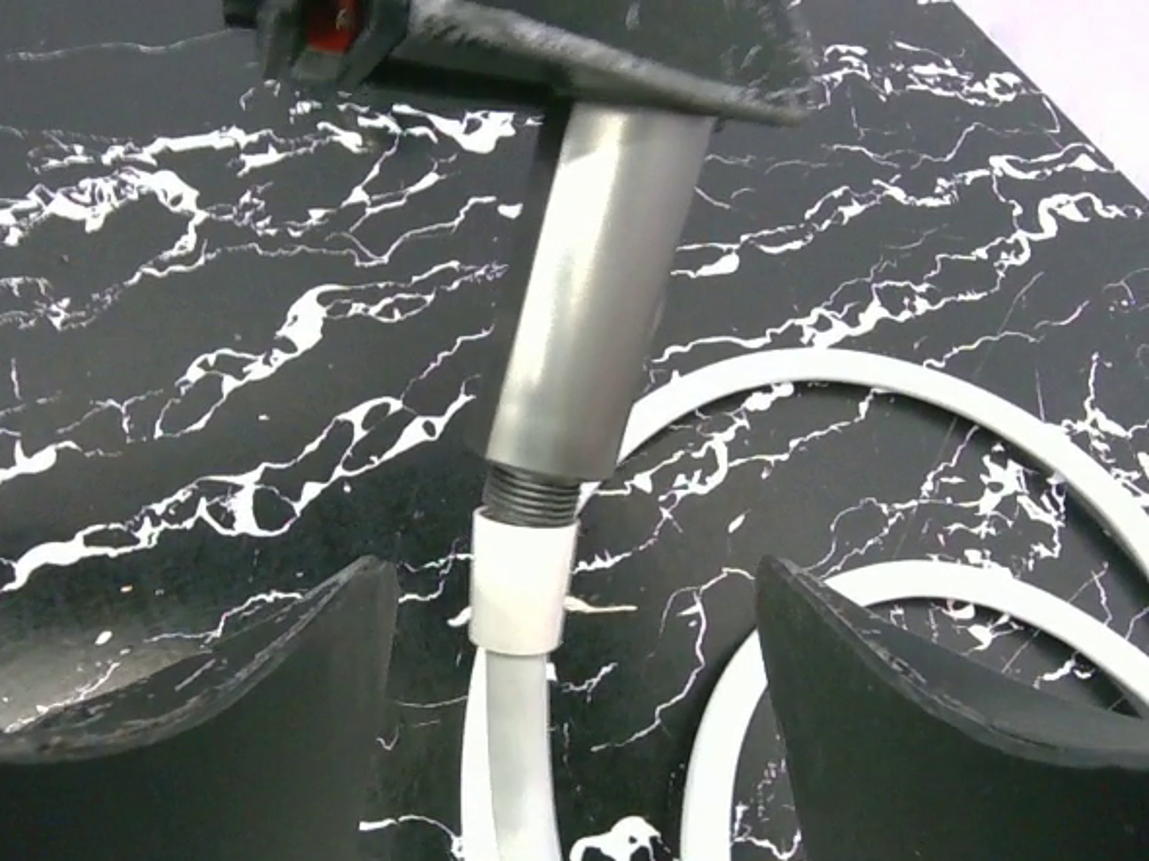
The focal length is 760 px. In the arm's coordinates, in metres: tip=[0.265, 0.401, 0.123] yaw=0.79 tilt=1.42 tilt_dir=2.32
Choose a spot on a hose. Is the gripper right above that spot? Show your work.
Hose: pixel (508, 797)
Spot straight below the gripper: (555, 594)
Gap right in the image: about -0.004 m
Gap up in the image: about -0.037 m
Image right, in the arm's axes = (cos(yaw), sin(yaw)) = (cos(0.79), sin(0.79)) = (0.704, 0.710)
Image up, in the arm's axes = (-sin(yaw), cos(yaw)) = (-0.710, 0.704)
Move = gap right * image right + gap up * image up = -0.004 * (0.704, 0.710) + (-0.037) * (-0.710, 0.704) = (0.023, -0.029) m
New position = tip + move = (0.265, 0.401) + (0.023, -0.029) = (0.288, 0.372) m
Distance to move = sqrt(0.023^2 + (-0.029)^2) = 0.037 m
Lined up (within 0.02 m)? 0.037 >= 0.02, so no
